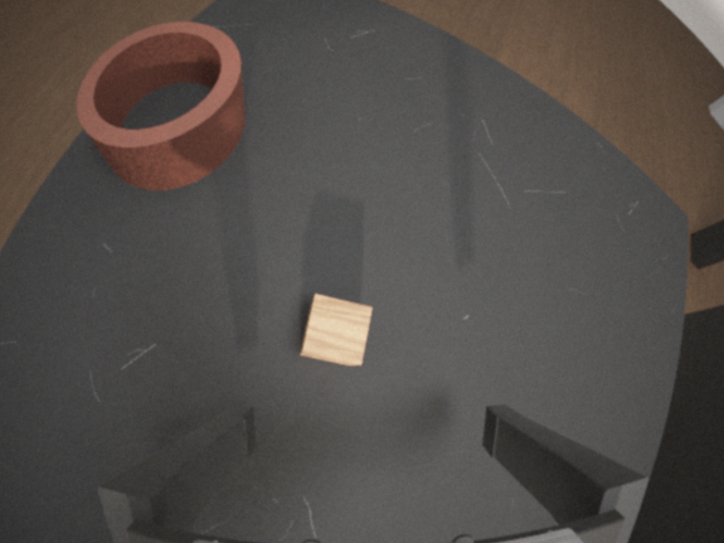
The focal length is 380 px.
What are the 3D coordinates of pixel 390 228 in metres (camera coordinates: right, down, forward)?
(0.017, -0.025, 0.224)

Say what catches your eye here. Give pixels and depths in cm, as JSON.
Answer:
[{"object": "cube", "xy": [336, 330], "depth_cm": 17.4}]

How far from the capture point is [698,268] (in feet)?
4.106

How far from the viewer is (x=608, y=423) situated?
223 mm

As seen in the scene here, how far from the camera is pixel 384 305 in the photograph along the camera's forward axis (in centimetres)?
21.1

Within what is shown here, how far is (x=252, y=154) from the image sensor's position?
0.219 metres

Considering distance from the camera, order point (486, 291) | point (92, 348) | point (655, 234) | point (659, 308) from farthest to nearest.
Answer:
point (655, 234)
point (659, 308)
point (486, 291)
point (92, 348)

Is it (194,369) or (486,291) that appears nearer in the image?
(194,369)

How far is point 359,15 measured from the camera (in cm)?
27.2

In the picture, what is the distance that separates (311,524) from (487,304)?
165mm

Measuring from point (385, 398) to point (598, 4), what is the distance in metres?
2.895

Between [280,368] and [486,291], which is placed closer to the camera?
[280,368]

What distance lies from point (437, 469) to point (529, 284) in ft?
0.430

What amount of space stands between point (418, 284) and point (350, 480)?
117mm

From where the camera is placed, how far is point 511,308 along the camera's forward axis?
228mm

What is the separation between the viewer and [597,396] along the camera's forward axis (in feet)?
0.743

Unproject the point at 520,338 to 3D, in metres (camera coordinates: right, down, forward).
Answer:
(0.101, 0.042, 0.224)

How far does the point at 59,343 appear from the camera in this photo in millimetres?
166
